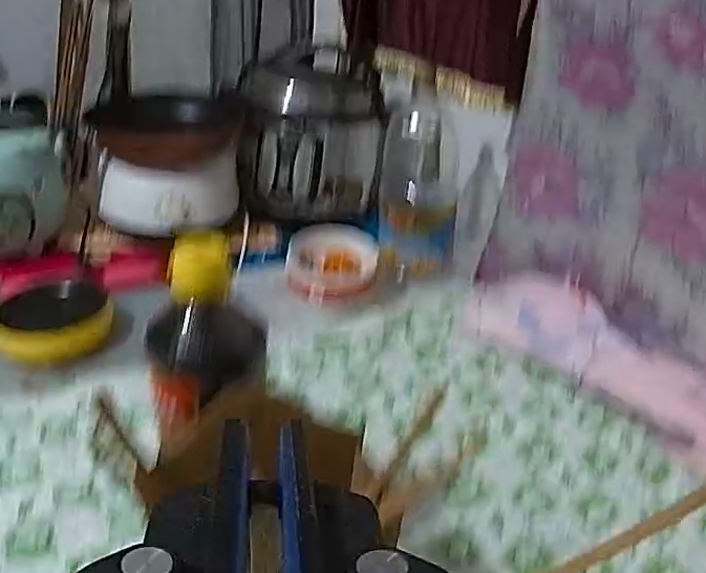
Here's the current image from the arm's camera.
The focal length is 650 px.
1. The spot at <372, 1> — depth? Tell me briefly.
The spot at <372, 1> lies at roughly 1081mm from the camera.
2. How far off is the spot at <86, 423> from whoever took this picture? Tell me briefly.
In this image, the depth of the spot at <86, 423> is roughly 599mm.
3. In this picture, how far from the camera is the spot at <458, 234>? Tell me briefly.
The spot at <458, 234> has a depth from the camera of 996mm.
